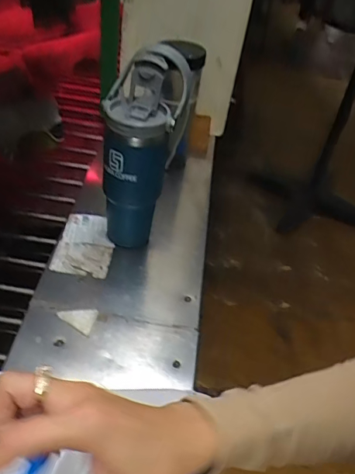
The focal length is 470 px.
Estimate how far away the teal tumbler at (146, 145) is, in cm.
67.0
